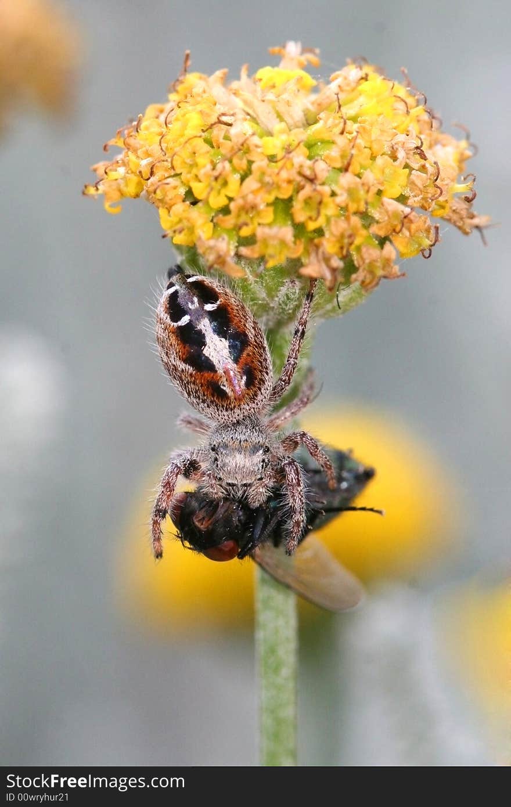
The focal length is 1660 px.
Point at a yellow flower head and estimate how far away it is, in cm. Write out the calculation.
Position in the image: (294, 171)
Edge pixels: (97, 165), (471, 184)
Span in the image = √((471 − 97)² + (184 − 165)²) = 374 px
Real span ≈ 1.1 cm
Distance = focal length × real span / span in the image = 1660 × 1.1 / 374 = 4.9 cm
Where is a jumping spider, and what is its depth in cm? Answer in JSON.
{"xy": [231, 401], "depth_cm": 4.9}
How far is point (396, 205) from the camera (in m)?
0.048
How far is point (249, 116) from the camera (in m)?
0.049
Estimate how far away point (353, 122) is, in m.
0.049
